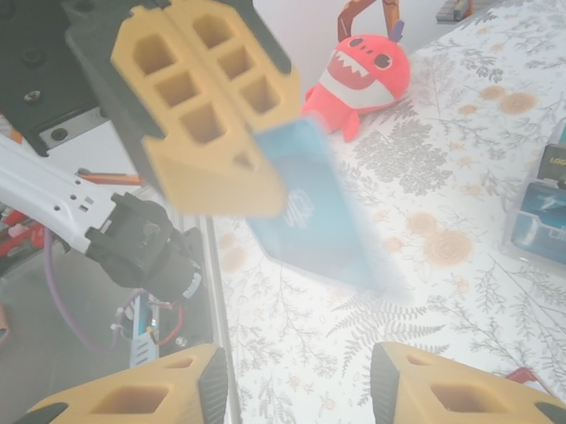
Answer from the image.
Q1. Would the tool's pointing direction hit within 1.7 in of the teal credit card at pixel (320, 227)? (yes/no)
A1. yes

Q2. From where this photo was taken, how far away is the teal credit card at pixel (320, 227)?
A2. around 4.2 in

